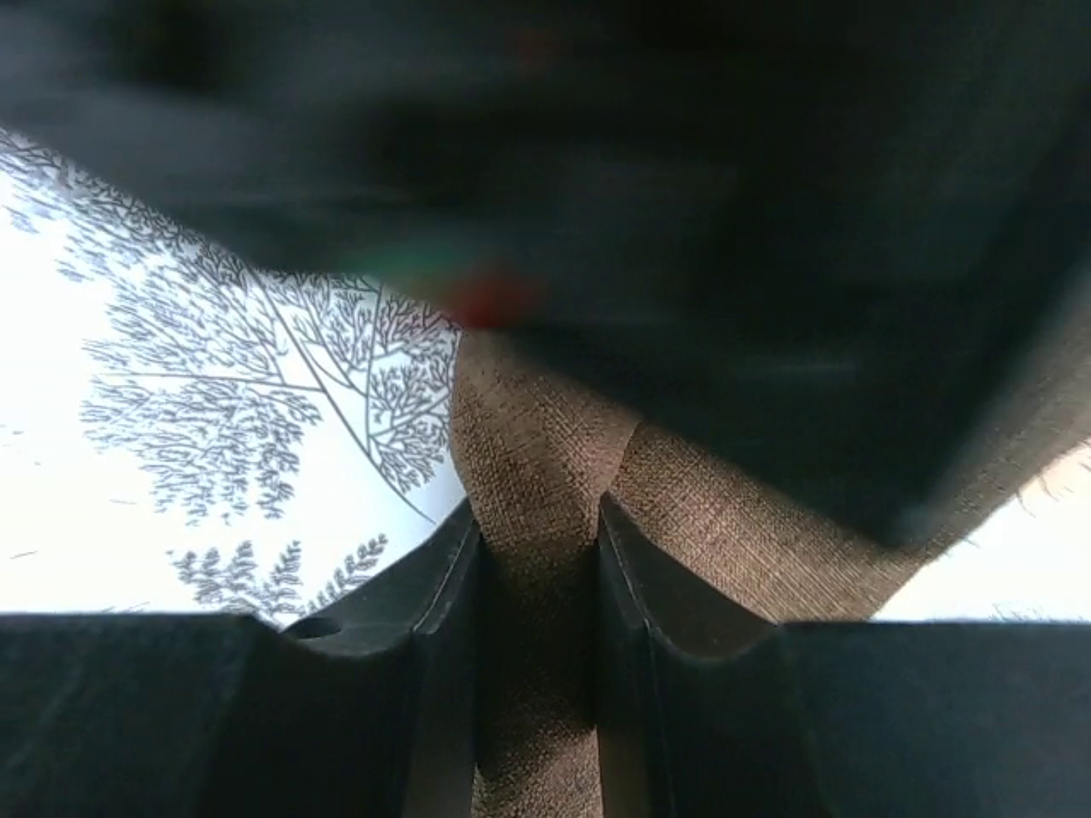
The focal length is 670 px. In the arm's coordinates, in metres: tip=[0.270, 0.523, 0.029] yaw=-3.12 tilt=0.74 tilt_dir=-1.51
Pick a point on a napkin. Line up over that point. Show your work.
Napkin: at (716, 529)
Where the gripper would land: (539, 502)
Offset right in the image: about 0.040 m
Offset up in the image: about -0.007 m
Image right, in the arm's axes = (cos(yaw), sin(yaw)) = (cos(-3.12), sin(-3.12)) = (-1.000, -0.022)
Image up, in the arm's axes = (-sin(yaw), cos(yaw)) = (0.022, -1.000)
Move = offset right * image right + offset up * image up = 0.040 * (-1.000, -0.022) + (-0.007) * (0.022, -1.000) = (-0.040, 0.006) m
New position = tip + move = (0.270, 0.523) + (-0.040, 0.006) = (0.230, 0.529) m
Distance to move = sqrt((-0.040)^2 + 0.006^2) = 0.040 m
Lined up to begin with (within 0.02 m)? 0.040 >= 0.02, so no
